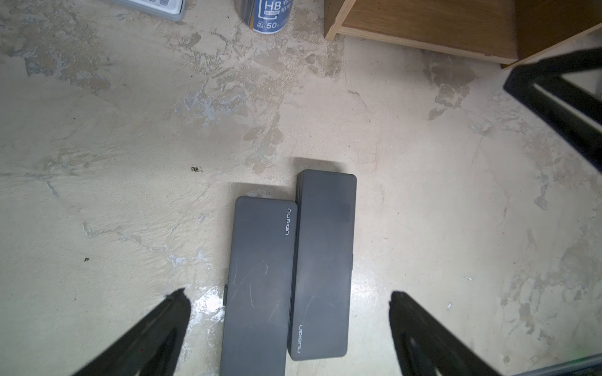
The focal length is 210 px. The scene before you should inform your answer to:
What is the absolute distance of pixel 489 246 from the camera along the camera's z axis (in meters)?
0.325

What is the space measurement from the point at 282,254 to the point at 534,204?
0.434 m

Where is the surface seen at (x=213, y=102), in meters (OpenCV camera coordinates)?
(-0.090, -0.087, 0.242)

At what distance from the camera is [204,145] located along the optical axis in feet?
0.783

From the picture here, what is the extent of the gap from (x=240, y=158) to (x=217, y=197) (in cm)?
5.0

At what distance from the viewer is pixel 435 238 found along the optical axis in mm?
302

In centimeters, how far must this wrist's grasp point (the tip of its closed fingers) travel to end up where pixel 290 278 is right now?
14.1

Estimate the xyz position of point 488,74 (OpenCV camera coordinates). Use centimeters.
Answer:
(31.8, -16.3, 33.8)

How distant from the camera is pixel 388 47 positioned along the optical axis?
11.73 inches

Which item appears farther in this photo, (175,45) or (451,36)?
(451,36)

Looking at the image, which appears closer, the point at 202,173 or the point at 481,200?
the point at 202,173

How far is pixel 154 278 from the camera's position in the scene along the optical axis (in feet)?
0.730

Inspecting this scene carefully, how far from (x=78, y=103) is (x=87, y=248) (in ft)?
0.453

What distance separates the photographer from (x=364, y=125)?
0.285m

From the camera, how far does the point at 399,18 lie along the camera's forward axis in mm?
277

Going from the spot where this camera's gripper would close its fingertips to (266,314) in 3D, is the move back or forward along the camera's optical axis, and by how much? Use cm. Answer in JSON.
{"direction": "forward", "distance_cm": 12.6}

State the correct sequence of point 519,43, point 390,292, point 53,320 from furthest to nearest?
1. point 519,43
2. point 390,292
3. point 53,320

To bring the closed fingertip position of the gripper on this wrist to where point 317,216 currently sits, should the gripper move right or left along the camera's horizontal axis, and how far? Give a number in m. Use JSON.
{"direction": "right", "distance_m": 0.029}

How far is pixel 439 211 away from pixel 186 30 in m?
0.396

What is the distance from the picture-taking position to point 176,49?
235mm

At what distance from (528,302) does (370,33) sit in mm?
460

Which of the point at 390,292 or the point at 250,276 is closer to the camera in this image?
the point at 250,276

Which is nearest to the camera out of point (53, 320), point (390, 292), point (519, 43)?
point (53, 320)

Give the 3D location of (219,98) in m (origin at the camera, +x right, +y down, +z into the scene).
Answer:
(-0.084, -0.092, 0.244)

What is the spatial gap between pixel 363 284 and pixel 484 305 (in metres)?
0.209

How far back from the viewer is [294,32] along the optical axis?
268mm

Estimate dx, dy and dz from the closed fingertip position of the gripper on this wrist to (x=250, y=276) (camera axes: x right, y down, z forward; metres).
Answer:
(-0.044, 0.041, 0.124)
